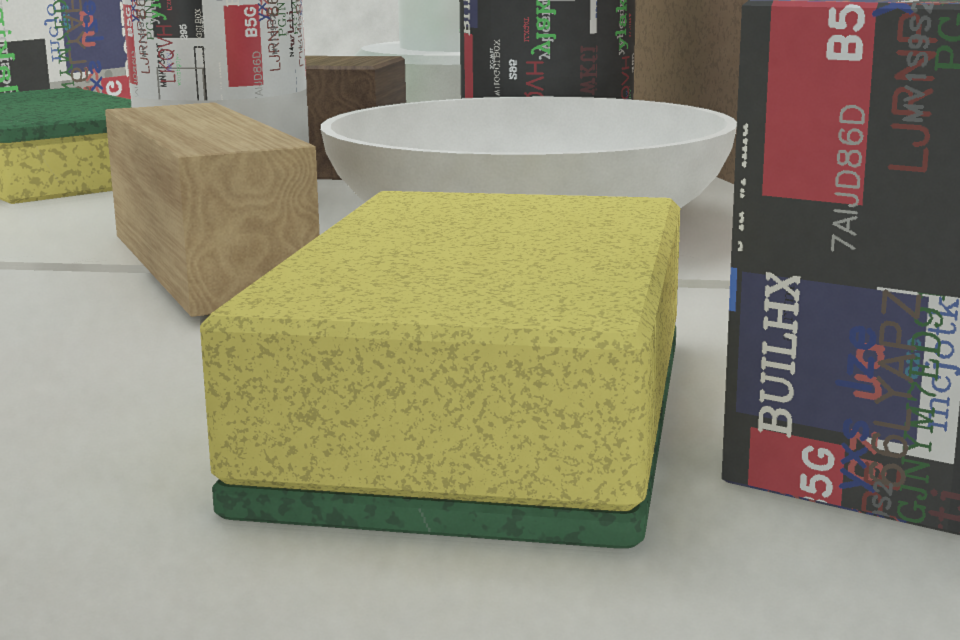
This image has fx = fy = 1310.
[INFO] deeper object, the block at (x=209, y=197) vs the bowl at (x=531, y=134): the bowl
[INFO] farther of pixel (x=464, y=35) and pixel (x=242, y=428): pixel (x=464, y=35)
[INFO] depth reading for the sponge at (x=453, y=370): 8.0 in
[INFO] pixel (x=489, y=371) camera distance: 7.9 in
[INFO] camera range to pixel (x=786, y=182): 8.3 in
